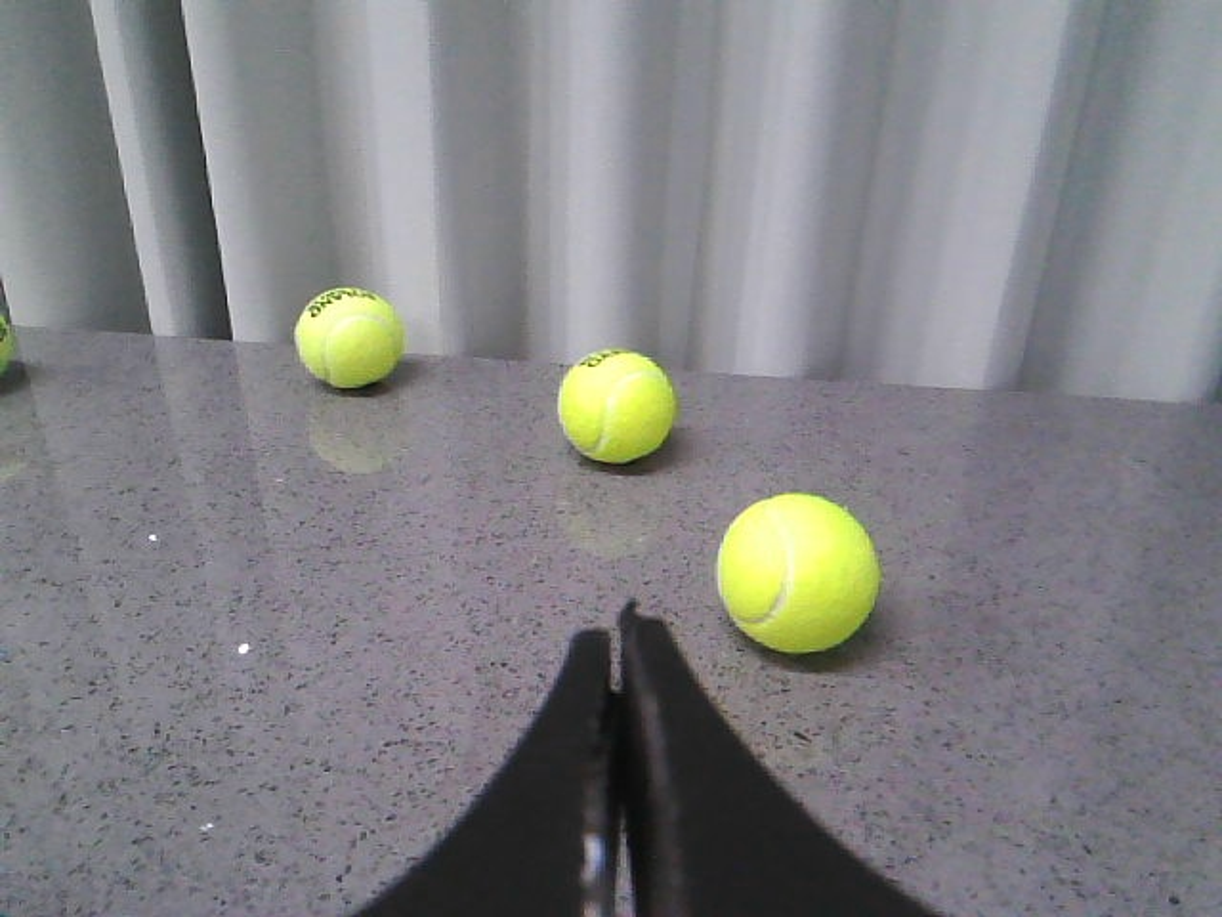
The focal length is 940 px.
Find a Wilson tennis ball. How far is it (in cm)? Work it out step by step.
Pixel: (350, 333)
Endpoints: (305, 311), (396, 363)
Size in the image = √((396 − 305)² + (363 − 311)²) = 105 px
True size ≈ 6.7 cm
Depth = focal length × true size / size in the image = 940 × 6.7 / 105 = 60.0 cm
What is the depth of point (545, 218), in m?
0.685
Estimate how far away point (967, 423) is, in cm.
63.1
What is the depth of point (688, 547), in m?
0.479
